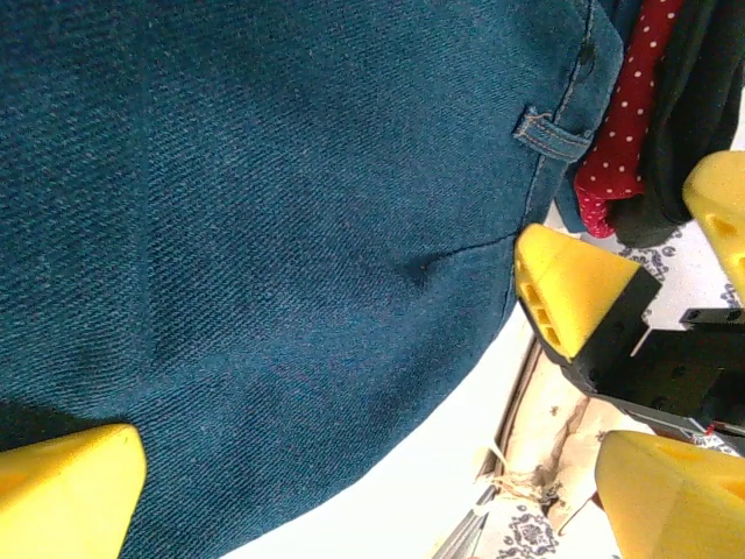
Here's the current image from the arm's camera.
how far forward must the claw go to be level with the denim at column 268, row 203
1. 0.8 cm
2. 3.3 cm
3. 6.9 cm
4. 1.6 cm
2. 3.3 cm
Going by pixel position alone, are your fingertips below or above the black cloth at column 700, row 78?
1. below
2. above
1. below
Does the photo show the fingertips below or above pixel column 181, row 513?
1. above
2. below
1. above
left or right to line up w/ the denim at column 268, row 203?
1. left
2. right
1. left
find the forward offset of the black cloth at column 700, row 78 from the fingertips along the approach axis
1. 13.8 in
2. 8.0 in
2. 8.0 in
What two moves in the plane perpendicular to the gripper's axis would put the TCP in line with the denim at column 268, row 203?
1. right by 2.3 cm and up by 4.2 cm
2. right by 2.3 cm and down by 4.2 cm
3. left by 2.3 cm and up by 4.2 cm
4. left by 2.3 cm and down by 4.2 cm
3. left by 2.3 cm and up by 4.2 cm
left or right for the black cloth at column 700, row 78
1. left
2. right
2. right
